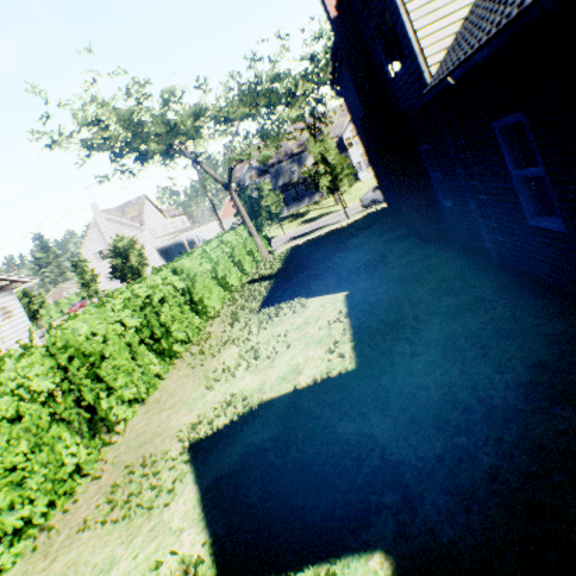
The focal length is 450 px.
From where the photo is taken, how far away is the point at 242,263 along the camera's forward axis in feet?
77.4

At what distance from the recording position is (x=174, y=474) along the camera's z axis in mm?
6384

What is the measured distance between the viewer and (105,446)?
8.46m

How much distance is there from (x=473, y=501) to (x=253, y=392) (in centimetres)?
468

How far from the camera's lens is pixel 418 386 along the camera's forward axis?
587 cm

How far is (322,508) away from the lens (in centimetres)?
455

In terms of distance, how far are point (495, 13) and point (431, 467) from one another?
16.7 feet

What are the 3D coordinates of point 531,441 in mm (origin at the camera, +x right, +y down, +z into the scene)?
(2137, 1335, 4159)

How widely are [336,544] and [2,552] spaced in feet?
16.9

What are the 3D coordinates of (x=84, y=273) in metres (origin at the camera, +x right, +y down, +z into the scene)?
(-22.89, -1.71, 48.96)

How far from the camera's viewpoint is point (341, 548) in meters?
3.95

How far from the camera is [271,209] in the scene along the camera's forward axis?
46351 millimetres

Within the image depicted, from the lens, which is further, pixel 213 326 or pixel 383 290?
pixel 213 326

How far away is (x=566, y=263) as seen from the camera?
20.1 feet

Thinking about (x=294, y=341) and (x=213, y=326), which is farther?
(x=213, y=326)

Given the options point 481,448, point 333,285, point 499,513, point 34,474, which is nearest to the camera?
point 499,513

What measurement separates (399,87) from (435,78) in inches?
136

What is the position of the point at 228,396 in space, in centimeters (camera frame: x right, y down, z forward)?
(-111, 198, 833)

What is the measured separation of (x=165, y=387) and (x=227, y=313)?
17.7 feet

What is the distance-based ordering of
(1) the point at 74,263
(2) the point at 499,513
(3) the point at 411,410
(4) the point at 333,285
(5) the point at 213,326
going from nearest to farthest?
(2) the point at 499,513
(3) the point at 411,410
(4) the point at 333,285
(5) the point at 213,326
(1) the point at 74,263

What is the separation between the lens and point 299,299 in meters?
12.9

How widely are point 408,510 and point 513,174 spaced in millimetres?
4852

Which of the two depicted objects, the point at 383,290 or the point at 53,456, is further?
the point at 383,290
